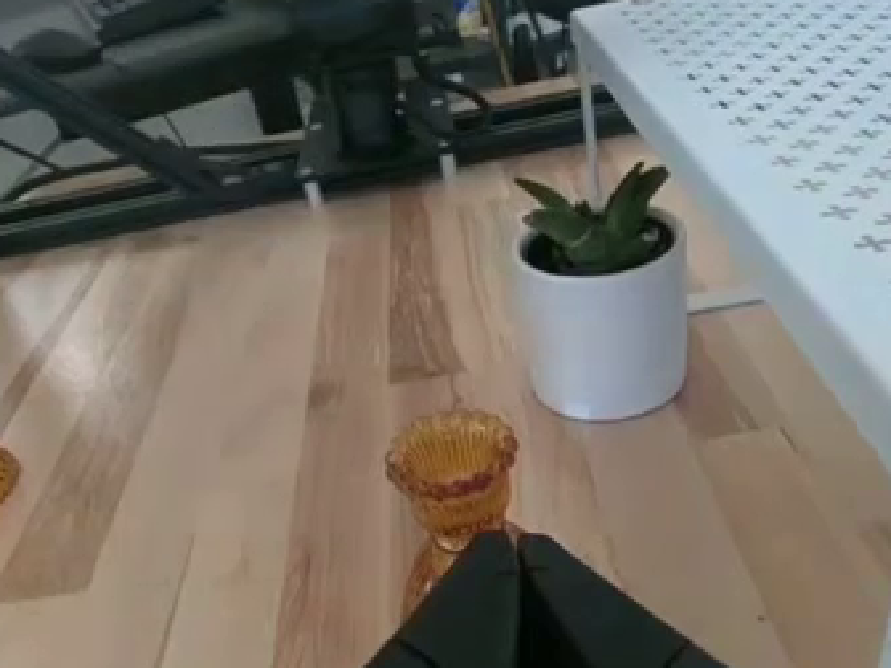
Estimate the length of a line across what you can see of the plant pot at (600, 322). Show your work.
True span ≈ 7.0 cm
Edges: (522, 331), (685, 307)
Span in the image = √((685 − 522)² + (331 − 307)²) = 165 px
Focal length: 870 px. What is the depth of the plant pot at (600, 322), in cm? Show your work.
Depth = focal length × true span / span in the image = 870 × 7.0 / 165 = 36.9 cm
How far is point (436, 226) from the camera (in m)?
0.590
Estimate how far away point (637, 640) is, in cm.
7.4
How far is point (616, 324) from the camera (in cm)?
35.8
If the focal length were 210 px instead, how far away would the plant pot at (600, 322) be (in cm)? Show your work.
Depth = focal length × true span / span in the image = 210 × 7.0 / 165 = 8.9 cm
